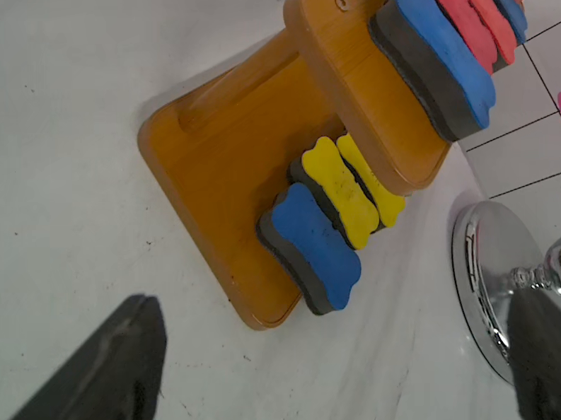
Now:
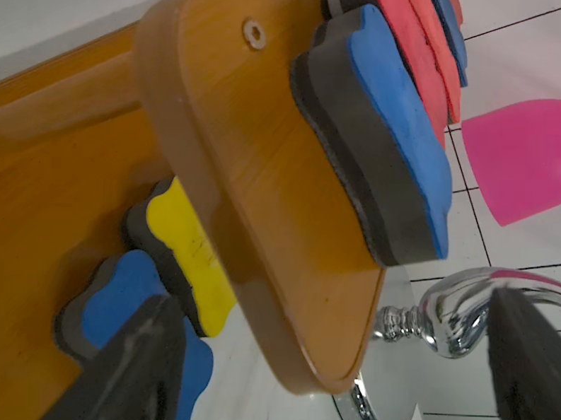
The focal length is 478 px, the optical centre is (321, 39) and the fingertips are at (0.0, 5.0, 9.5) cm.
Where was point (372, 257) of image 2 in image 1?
[438, 135]
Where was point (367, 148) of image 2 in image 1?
[420, 61]
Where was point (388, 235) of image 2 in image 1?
[444, 116]
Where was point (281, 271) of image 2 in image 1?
[377, 127]
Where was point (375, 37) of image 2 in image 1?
out of view
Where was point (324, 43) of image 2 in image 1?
[385, 4]
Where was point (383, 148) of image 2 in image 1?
[429, 60]
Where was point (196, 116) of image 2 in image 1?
[316, 39]
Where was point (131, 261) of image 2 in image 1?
[295, 189]
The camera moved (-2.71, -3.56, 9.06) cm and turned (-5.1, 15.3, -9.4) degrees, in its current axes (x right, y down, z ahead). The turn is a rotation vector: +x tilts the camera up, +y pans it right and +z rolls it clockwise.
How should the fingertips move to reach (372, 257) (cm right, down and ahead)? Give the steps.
Match in image 1: (438, 135)
Lens distortion: small
Without the rotation = (438, 135) rotated by (5.1, -15.3, 9.4) degrees = (295, 96)
Parallax in y = 96 - 257 = -161 px
Pixels from centre = 96 - 39 = 57 px
Depth = (focal length * move down - pixels from centre * move ahead) / parallax = (478 * (-3.56) - 57 * 9.06) / (-161) = (-1701.68 - 516.42) / (-161) = -2218.1 / (-161) = 13.8 cm
Right of the camera ≈ 1.4 cm
Down from the camera ≈ 5.9 cm
From the fingertips = (right, down, depth) - fingertips = (1.4, 5.9, 13.8) - (0.0, 5.0, 9.5) = (1.4, 0.9, 4.3) cm
Would the fingertips close on that exact spot? no
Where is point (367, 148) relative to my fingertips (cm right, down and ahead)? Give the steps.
Match in image 1: (420, 61)
Lens distortion: small
Without the rotation = (420, 61) rotated by (5.1, -15.3, 9.4) degrees = (290, 24)
Parallax in y = 24 - 148 = -124 px
Pixels from centre = 24 - 39 = -15 px
Depth = (focal length * move down - pixels from centre * move ahead) / parallax = (478 * (-3.56) - (-15) * 9.06) / (-124) = (-1701.68 - (-135.9)) / (-124) = -1565.78 / (-124) = 12.6 cm
Right of the camera ≈ 1.2 cm
Down from the camera ≈ 2.7 cm
From the fingertips = (right, down, depth) - fingertips = (1.2, 2.7, 12.6) - (0.0, 5.0, 9.5) = (1.2, -2.3, 3.1) cm
Would the fingertips close on that exact spot? no
